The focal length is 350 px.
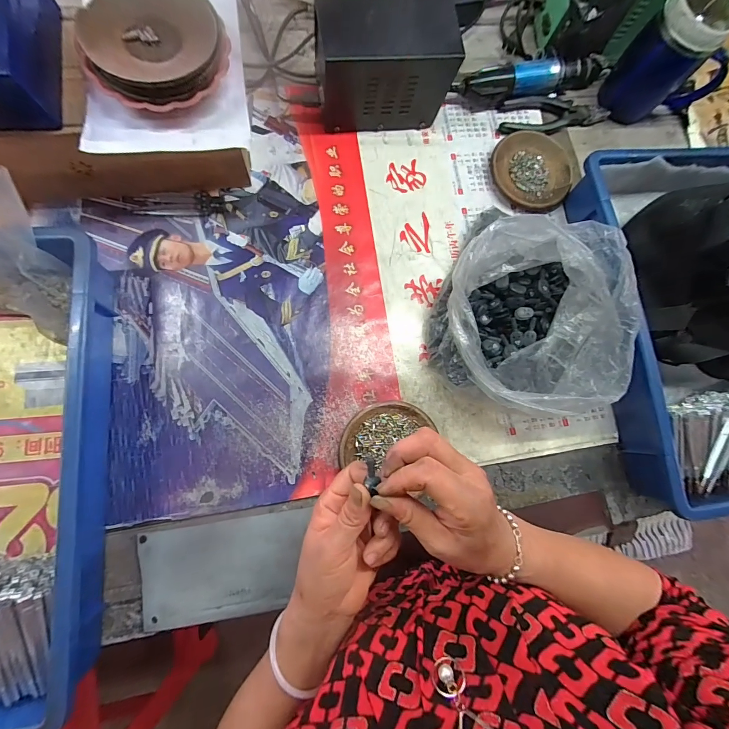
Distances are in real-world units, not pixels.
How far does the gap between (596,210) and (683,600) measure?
40.6cm

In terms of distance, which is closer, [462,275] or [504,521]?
[504,521]

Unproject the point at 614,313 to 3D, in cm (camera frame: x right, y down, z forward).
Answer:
(25.7, -5.2, 36.5)

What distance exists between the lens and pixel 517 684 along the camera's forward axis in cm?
22.0

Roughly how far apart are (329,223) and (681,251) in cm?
42.0

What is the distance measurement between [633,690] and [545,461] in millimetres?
245

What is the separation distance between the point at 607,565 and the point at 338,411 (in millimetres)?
295

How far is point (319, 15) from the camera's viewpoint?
39.6 centimetres

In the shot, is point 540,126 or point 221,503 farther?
point 540,126

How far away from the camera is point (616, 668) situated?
0.219 meters

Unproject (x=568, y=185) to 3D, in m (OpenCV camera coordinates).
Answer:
(0.277, -0.244, 0.483)

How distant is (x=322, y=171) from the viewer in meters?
0.467

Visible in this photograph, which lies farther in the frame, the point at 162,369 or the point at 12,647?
the point at 162,369

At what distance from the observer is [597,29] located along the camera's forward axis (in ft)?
1.543

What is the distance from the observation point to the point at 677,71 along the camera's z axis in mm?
447

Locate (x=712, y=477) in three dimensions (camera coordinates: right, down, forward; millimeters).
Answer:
(373, 121, 380)

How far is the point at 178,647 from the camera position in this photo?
2.438ft

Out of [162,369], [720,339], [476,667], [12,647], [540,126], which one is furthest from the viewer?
[540,126]

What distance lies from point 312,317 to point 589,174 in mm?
378

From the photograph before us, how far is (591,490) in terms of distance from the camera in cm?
43.1

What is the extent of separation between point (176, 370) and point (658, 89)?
0.717 m

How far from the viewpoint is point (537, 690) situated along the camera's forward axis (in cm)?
21.5

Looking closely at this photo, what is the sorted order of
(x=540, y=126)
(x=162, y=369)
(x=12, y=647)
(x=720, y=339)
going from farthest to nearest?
(x=540, y=126), (x=720, y=339), (x=162, y=369), (x=12, y=647)
